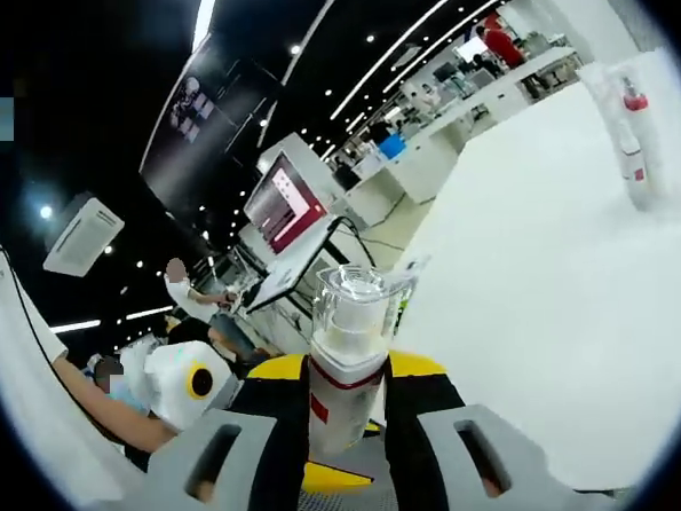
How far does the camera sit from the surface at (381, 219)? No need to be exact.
About 400 cm.
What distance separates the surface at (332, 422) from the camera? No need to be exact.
Roughly 11 cm.
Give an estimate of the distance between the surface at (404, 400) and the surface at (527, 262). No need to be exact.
The distance is about 32 cm.
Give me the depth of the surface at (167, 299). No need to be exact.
I'd say 441 cm.
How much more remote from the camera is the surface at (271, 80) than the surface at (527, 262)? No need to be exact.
20 cm.
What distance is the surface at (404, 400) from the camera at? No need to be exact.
It's roughly 7 cm from the lens.
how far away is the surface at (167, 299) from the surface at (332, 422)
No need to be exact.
Somewhere around 590 cm.
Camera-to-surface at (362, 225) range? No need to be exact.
That's 463 cm.
